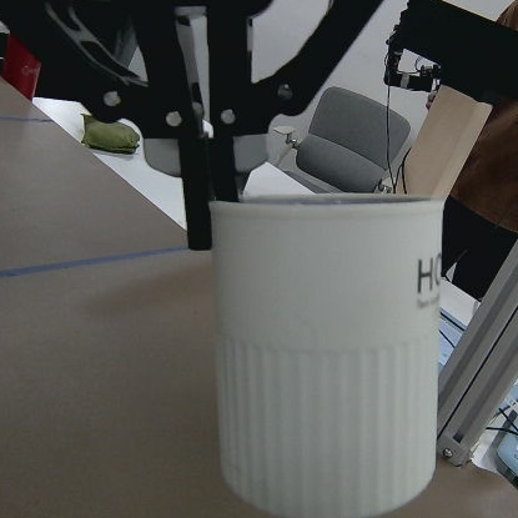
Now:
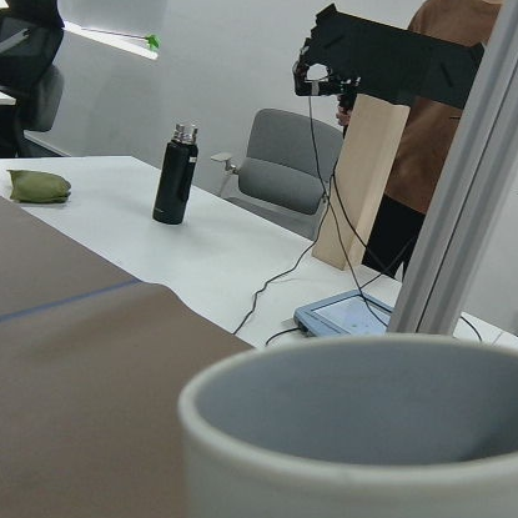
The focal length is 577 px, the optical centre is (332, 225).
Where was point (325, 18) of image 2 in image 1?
[417, 1]
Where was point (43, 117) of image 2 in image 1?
hidden
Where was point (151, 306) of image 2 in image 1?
[213, 274]
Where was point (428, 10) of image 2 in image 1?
out of view
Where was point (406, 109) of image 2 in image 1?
[488, 108]
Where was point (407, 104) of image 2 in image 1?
[491, 103]
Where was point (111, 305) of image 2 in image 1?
[174, 267]
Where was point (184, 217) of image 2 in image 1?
[245, 185]
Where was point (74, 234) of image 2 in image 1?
[139, 187]
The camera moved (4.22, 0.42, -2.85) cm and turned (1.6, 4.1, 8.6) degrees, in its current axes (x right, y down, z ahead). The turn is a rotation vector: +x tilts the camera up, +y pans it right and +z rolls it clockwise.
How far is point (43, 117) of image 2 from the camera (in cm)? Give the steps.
In image 1: hidden, so can't triangulate
Depth by eye ≈ 256.7 cm
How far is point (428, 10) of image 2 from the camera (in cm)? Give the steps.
In image 1: out of view, so can't triangulate
Depth by eye ≈ 170.6 cm
